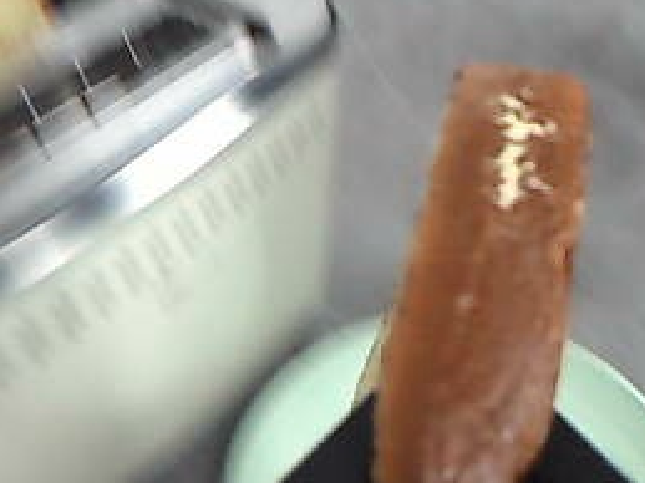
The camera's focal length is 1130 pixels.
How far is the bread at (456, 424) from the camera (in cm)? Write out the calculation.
True size ≈ 1.6 cm
Endpoints: (374, 409), (545, 441)
Size in the image = √((545 − 374)² + (441 − 409)²) = 174 px
Depth = focal length × true size ÷ size in the image = 1130 × 1.6 ÷ 174 = 10.4 cm
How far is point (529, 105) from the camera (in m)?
0.12
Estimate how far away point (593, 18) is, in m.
0.81
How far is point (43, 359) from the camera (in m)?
0.36
